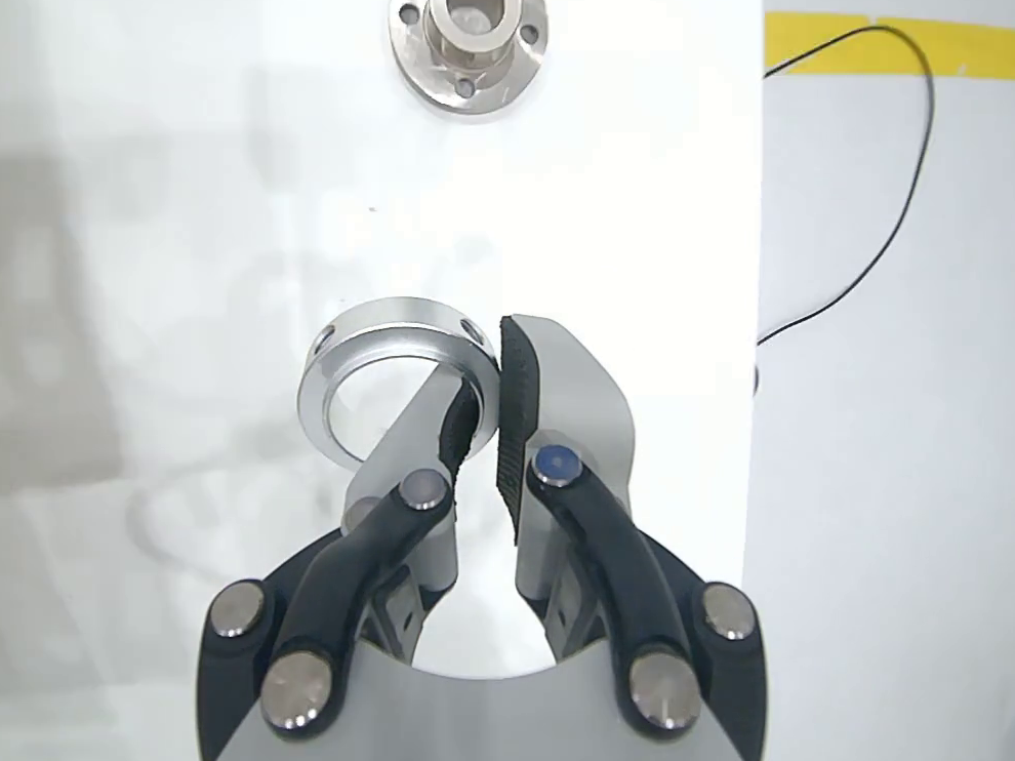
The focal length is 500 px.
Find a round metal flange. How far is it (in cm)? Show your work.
Location: (465, 18)
Opposite edges: (389, 25), (546, 25)
Span in pixels = 546 − 389 = 157 px
Physical span ≈ 5.9 cm
Distance from the camera = focal length × physical span / span in pixels = 500 × 5.9 / 157 = 18.8 cm
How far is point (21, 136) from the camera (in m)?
0.167
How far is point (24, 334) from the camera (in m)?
0.180
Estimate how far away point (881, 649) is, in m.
0.998
